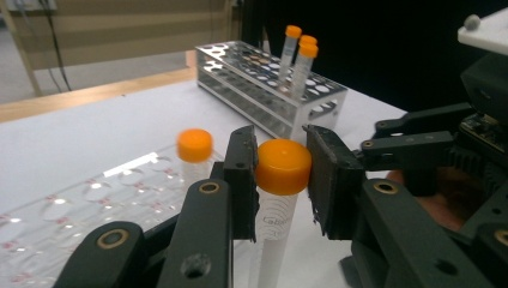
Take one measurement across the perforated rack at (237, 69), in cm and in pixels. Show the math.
Real size ≈ 25.2 cm
Opposite edges: (198, 63), (334, 122)
Size in pixels = sqrt((334 - 198)^2 + (122 - 63)^2) = 148 px
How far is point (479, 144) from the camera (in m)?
0.138
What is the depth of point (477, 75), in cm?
14.4
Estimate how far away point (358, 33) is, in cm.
107.9
